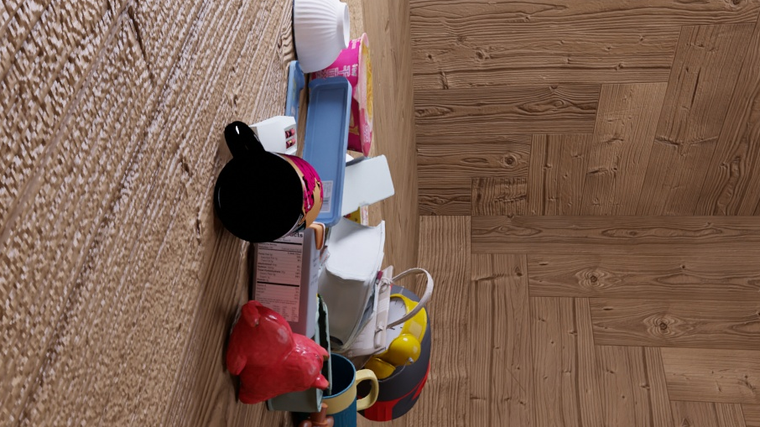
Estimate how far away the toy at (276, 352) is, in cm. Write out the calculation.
Endpoints: (224, 354), (328, 354)
True size ~ 10.1 cm
Apparent size = 328 - 224 = 104 px
Focal length ~ 770 px
Distance from the camera = focal length * true size / apparent size = 770 * 10.1 / 104 = 74.8 cm
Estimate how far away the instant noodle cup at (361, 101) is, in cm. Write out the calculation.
Endpoints: (353, 39), (365, 155)
True size ~ 17.4 cm
Apparent size = sqrt((365 - 353)**2 + (155 - 39)**2) = 117 px
Distance from the camera = focal length * true size / apparent size = 770 * 17.4 / 117 = 114.5 cm
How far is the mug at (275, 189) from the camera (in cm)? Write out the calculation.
Endpoints: (244, 122), (244, 240)
True size ~ 11.1 cm
Apparent size = 240 - 122 = 118 px
Distance from the camera = focal length * true size / apparent size = 770 * 11.1 / 118 = 72.4 cm
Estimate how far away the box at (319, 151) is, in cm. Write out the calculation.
Endpoints: (334, 77), (325, 226)
True size ~ 18.7 cm
Apparent size = sqrt((334 - 325)**2 + (226 - 77)**2) = 149 px
Distance from the camera = focal length * true size / apparent size = 770 * 18.7 / 149 = 96.6 cm
